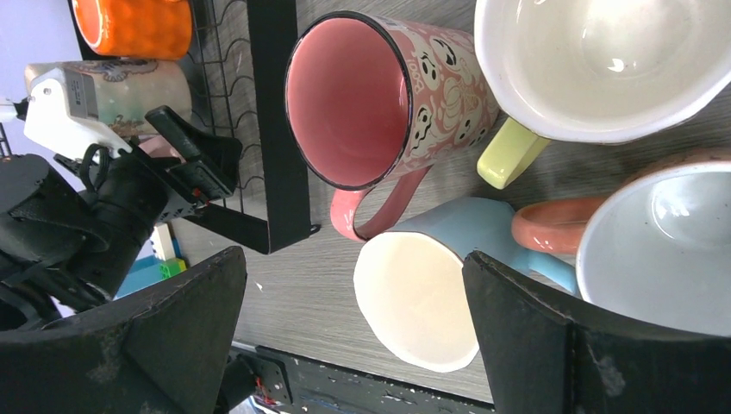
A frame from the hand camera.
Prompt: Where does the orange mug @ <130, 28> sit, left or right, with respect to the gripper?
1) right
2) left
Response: 2

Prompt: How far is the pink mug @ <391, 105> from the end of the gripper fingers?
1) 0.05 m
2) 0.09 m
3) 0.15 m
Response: 3

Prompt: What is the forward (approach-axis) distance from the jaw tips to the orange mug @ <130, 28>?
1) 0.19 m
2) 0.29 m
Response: 2

